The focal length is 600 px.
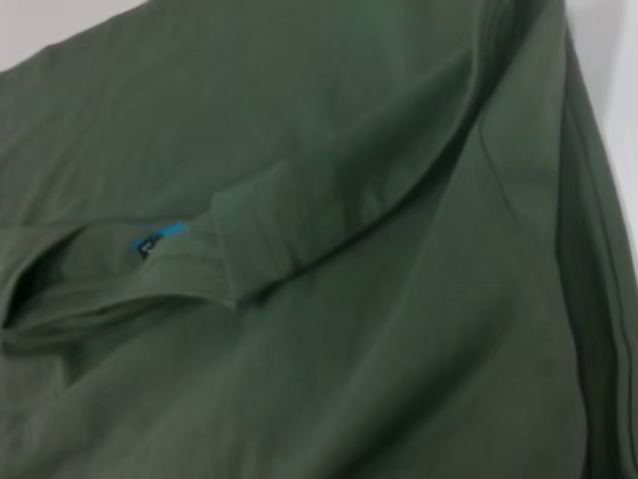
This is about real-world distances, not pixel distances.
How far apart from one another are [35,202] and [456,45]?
286mm

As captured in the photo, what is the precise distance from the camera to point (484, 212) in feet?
0.803

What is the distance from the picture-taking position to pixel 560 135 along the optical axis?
9.73 inches

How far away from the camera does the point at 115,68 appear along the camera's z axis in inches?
17.31

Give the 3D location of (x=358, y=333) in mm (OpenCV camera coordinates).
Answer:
(14, 38, 247)

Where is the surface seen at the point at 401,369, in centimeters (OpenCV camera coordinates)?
(2.8, 4.7, 22.3)

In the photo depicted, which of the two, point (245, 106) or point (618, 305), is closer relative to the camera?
point (618, 305)

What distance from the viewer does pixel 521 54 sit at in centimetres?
27.0

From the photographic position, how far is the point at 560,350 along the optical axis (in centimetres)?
21.0

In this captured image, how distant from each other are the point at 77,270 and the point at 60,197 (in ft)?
0.229

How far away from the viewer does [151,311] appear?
1.009ft

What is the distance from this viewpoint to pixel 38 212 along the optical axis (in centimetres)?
39.7

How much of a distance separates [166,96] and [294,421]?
0.794 ft

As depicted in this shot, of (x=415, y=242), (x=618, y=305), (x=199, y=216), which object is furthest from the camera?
(x=199, y=216)

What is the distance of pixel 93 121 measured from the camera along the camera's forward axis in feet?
1.374

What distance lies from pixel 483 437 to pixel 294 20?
0.269 m

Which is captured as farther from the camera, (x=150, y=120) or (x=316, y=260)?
(x=150, y=120)

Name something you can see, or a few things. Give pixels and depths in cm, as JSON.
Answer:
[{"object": "ribbed collar", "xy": [299, 225], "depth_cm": 28.1}]
